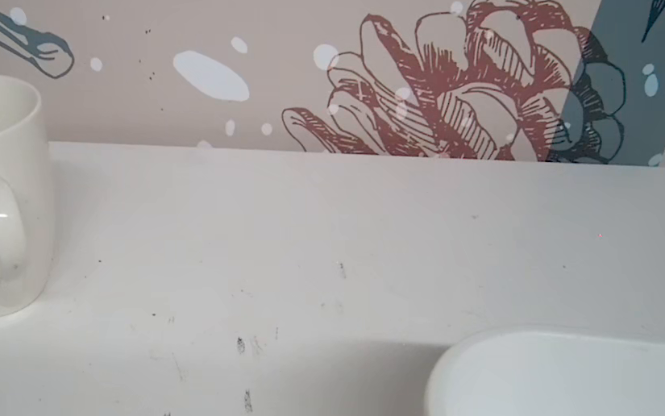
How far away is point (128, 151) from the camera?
0.43 meters

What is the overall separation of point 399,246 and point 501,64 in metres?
0.19

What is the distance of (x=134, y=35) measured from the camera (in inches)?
16.86

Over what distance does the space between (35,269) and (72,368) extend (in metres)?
0.06

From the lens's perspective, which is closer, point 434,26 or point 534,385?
point 534,385

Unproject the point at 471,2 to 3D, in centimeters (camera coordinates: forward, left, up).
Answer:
(47.1, -9.2, 13.6)

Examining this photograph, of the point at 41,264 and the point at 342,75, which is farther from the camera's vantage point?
the point at 342,75

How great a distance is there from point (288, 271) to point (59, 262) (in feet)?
0.46

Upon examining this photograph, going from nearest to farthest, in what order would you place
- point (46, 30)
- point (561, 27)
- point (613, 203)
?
1. point (46, 30)
2. point (613, 203)
3. point (561, 27)

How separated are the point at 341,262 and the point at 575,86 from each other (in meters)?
0.26

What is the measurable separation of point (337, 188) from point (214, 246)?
0.12 meters

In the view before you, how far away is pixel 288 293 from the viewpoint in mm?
316

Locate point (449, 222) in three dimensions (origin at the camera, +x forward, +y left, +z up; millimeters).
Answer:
(406, -72, -12)

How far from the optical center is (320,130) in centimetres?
48.8

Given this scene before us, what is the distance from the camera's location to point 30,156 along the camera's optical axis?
0.750ft

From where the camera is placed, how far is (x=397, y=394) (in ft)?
0.88

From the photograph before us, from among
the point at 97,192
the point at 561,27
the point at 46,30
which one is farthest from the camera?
the point at 561,27

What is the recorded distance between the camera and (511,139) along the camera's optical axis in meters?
0.52

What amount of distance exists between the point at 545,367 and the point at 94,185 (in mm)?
304

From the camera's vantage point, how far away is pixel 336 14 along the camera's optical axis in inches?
17.89

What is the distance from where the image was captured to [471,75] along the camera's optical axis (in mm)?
492

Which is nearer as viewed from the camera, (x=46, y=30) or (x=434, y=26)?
(x=46, y=30)

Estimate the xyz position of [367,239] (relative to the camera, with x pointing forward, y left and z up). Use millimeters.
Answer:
(375, -19, -20)
